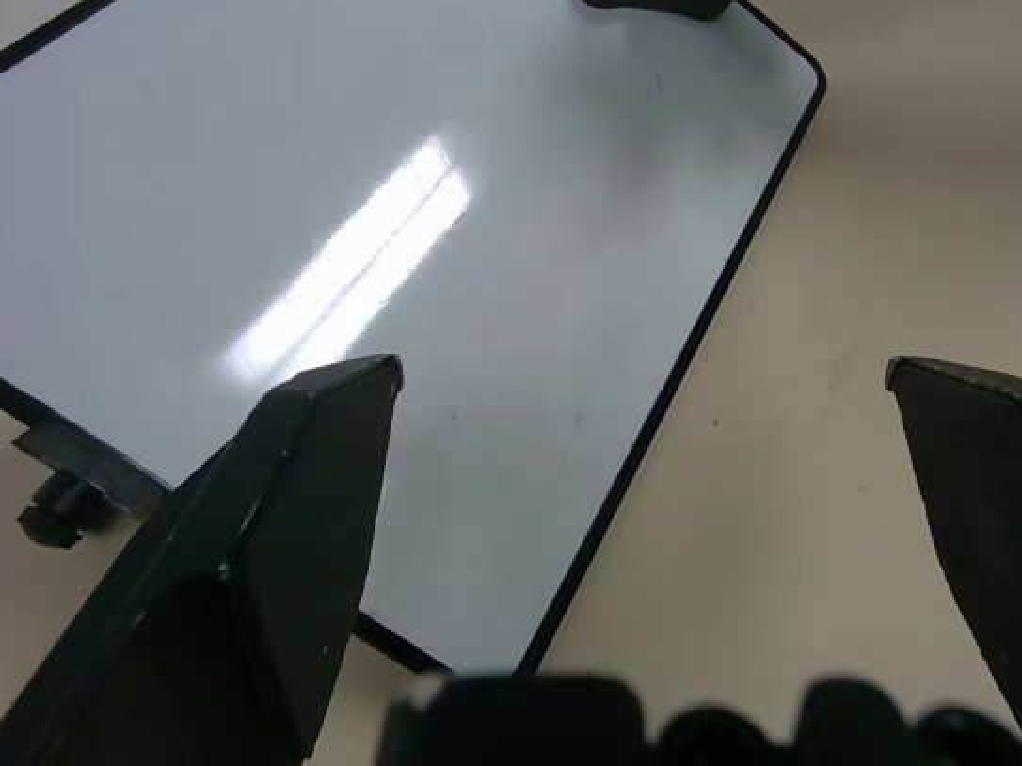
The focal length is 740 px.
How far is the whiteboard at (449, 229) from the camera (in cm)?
19.0
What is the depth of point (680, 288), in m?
0.23
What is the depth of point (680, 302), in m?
0.23
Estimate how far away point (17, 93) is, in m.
0.16
